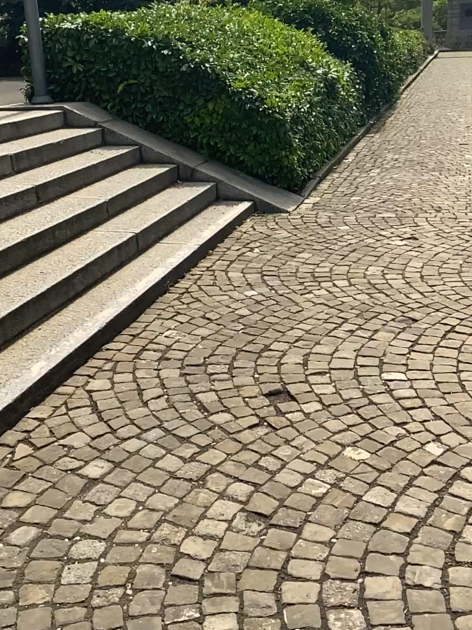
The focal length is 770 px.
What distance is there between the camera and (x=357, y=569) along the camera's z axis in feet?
7.21

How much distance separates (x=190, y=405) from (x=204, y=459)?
420mm

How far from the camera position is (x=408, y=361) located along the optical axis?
3.47 metres

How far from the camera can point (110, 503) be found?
2.57 m

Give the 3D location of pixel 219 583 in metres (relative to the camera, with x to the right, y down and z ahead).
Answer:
(-0.04, 0.73, 2.18)

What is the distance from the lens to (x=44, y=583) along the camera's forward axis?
2215 millimetres

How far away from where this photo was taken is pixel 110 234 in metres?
4.83

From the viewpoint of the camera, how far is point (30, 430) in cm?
300

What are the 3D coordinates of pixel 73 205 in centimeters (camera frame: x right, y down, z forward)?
(-104, -71, 500)

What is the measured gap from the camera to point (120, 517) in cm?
249

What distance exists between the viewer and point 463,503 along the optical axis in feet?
8.06

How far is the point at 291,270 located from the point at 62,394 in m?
2.04

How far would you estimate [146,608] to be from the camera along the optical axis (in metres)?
2.10

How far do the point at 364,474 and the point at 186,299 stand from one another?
1927 millimetres

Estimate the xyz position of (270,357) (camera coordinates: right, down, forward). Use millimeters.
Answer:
(158, 197, 3585)
